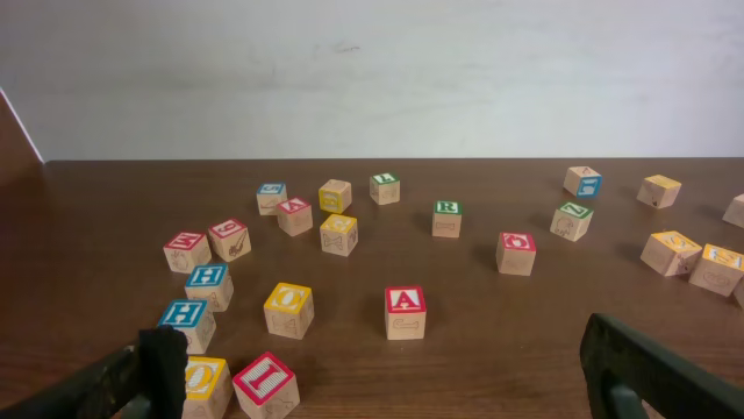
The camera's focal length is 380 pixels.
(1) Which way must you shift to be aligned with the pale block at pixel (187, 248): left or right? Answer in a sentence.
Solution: Horizontally, the pale block at pixel (187, 248) is offset from the gripper to the left.
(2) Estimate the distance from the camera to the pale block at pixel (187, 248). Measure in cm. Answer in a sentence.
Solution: The distance between the lens and the pale block at pixel (187, 248) is 36.3 cm.
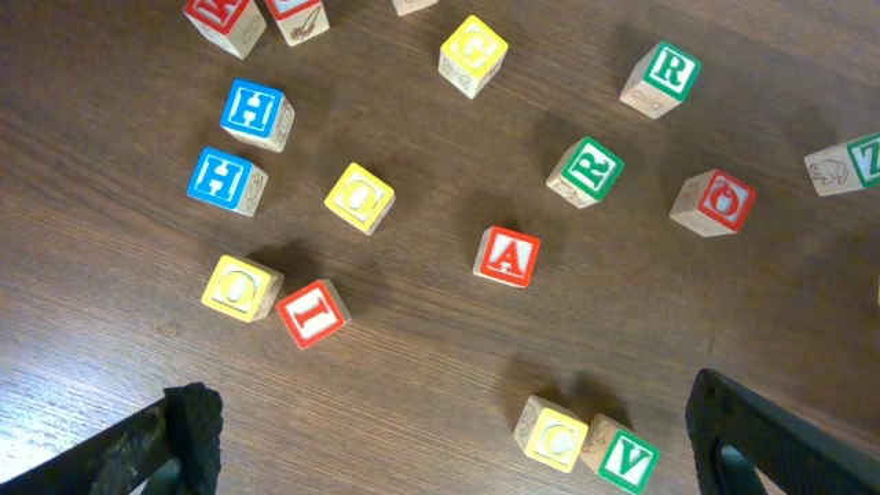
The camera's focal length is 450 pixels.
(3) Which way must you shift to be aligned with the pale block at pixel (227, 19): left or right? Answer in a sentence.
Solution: Horizontally, the pale block at pixel (227, 19) is offset from the gripper to the left.
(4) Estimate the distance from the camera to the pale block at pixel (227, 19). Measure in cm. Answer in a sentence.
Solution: The distance between the lens and the pale block at pixel (227, 19) is 26.2 cm.
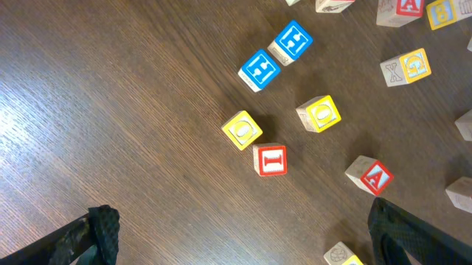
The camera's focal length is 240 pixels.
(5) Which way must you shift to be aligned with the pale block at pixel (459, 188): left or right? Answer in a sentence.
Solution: Horizontally, the pale block at pixel (459, 188) is offset from the gripper to the right.
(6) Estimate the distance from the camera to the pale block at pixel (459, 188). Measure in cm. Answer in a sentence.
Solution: The distance between the lens and the pale block at pixel (459, 188) is 29.5 cm.
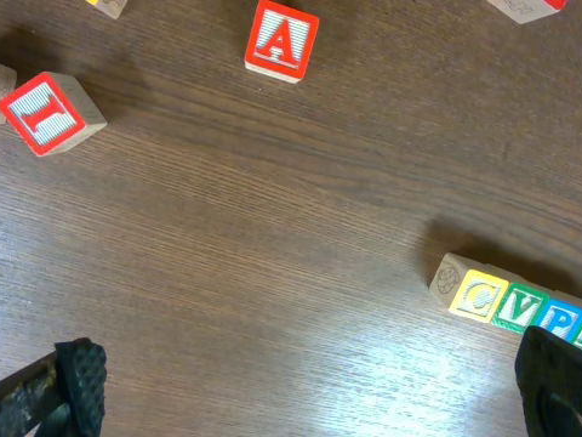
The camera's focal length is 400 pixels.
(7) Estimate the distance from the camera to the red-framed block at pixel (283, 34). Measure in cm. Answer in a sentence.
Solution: The distance between the lens and the red-framed block at pixel (283, 34) is 18.9 cm.
